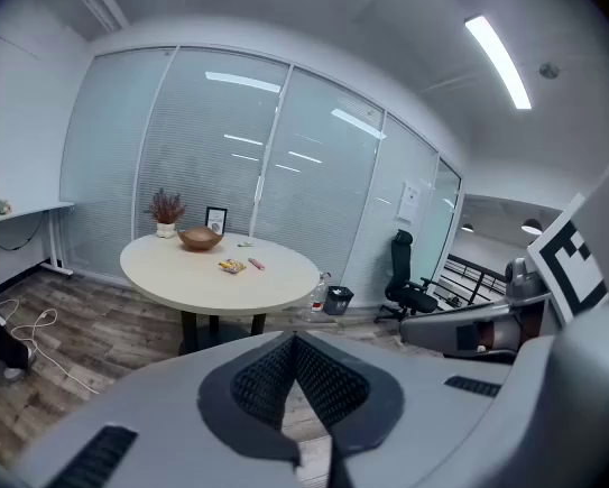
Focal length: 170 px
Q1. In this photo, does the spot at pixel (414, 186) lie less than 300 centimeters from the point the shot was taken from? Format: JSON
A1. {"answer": true}

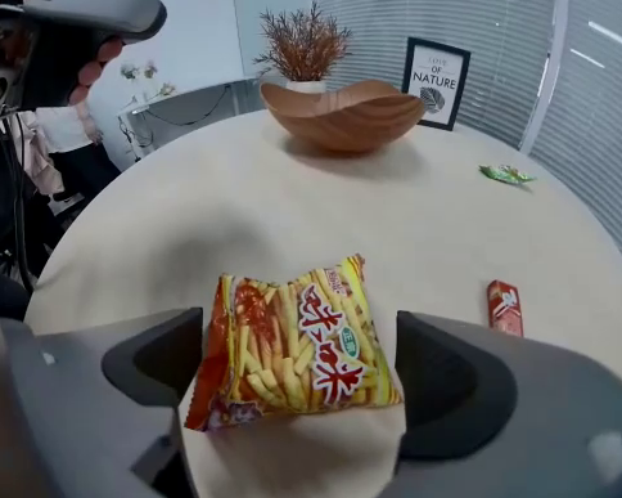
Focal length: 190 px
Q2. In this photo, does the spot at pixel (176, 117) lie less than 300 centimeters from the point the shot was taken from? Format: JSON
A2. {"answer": true}

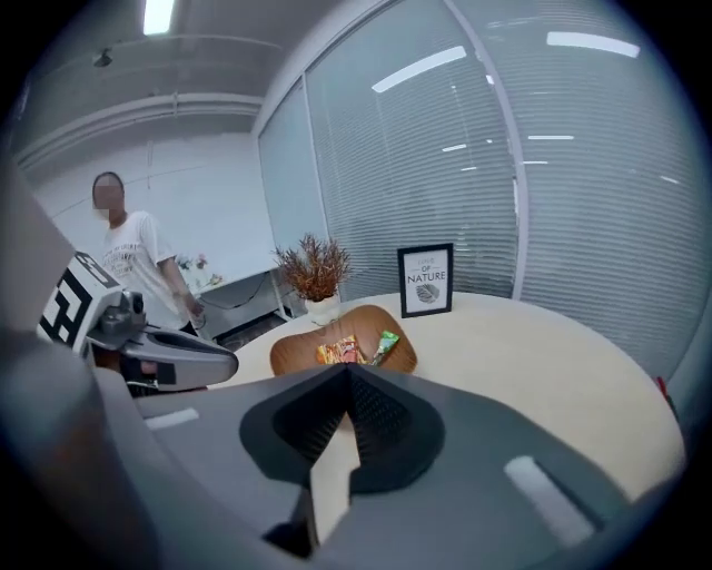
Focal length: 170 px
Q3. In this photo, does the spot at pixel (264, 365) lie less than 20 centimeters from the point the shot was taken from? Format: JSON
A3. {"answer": false}

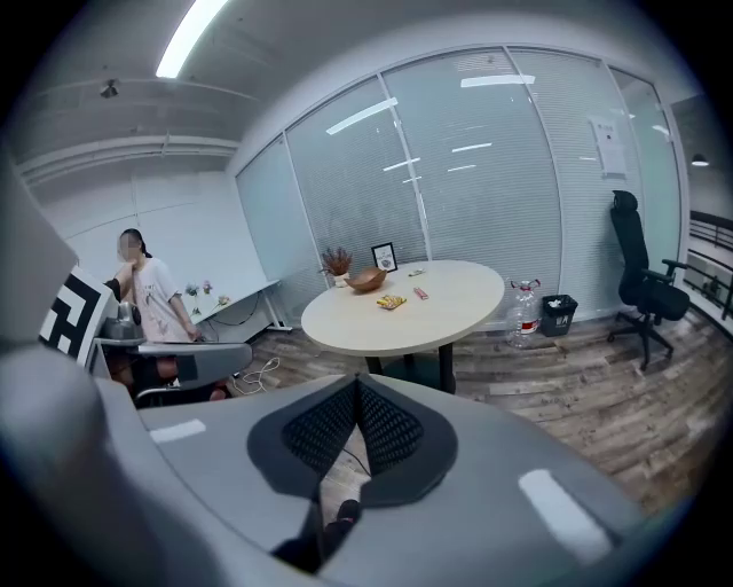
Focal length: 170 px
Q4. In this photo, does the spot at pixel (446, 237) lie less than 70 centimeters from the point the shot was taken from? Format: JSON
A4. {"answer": false}

